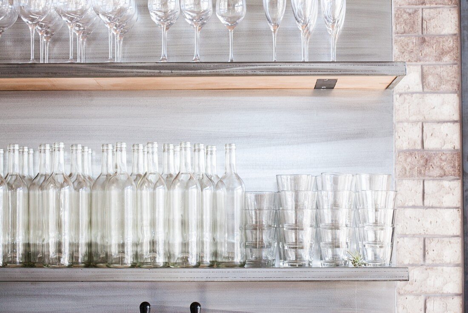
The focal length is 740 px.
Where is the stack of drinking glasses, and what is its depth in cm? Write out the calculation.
Pixel: (296, 219)
Opposite edges: (296, 174), (296, 266)
Span in the image = 266 - 174 = 92 px
Real span ~ 20.9 cm
Depth = focal length * real span / span in the image = 740 * 20.9 / 92 = 168.1 cm
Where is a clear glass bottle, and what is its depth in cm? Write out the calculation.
Pixel: (204, 208)
Opposite edges: (200, 143), (209, 266)
Span in the image = sqrt((209 - 200)**2 + (266 - 143)**2) = 123 px
Real span ~ 28.8 cm
Depth = focal length * real span / span in the image = 740 * 28.8 / 123 = 173.3 cm
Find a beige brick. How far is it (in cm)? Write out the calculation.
Pixel: (426, 107)
Opposite edges: (395, 107), (459, 107)
Span in the image = 459 - 395 = 64 px
Real span ~ 17.3 cm
Depth = focal length * real span / span in the image = 740 * 17.3 / 64 = 200.0 cm
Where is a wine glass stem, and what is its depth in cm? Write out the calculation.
Pixel: (32, 40)
Opposite edges: (32, 24), (32, 61)
Span in the image = 61 - 24 = 37 px
Real span ~ 9.4 cm
Depth = focal length * real span / span in the image = 740 * 9.4 / 37 = 188.0 cm
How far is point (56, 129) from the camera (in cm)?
196.2
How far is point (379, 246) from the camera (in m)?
1.671
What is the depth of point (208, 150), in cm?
178.0
